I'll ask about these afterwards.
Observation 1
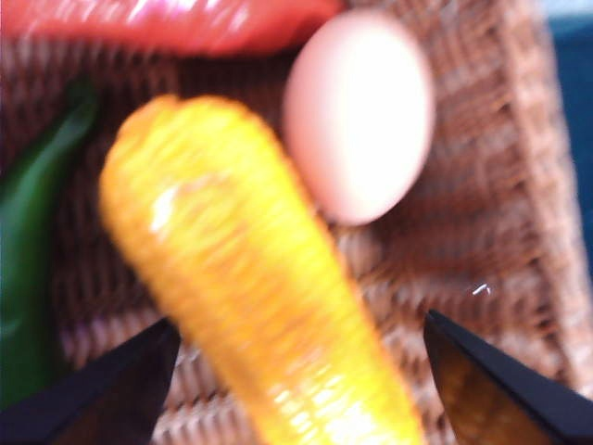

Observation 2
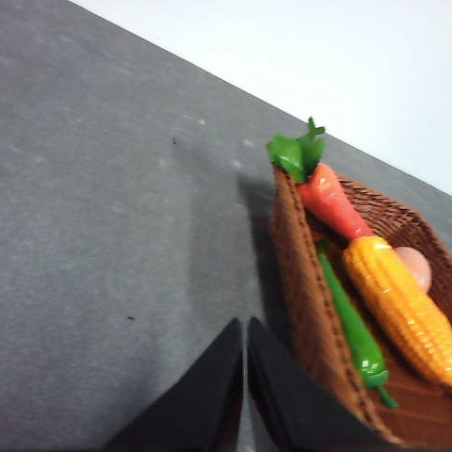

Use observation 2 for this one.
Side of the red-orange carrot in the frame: right.
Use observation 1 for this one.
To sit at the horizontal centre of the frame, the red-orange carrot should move right.
